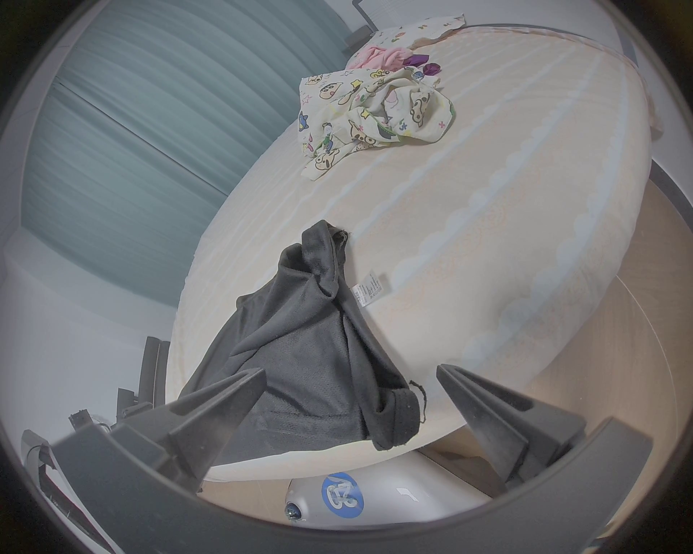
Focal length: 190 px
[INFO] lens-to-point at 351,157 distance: 27.0 cm.
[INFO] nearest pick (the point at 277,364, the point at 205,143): The point at 277,364.
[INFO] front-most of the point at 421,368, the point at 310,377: The point at 421,368.
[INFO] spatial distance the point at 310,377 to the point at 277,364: 4.3 cm.
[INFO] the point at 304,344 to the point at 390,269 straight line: 9.6 cm.
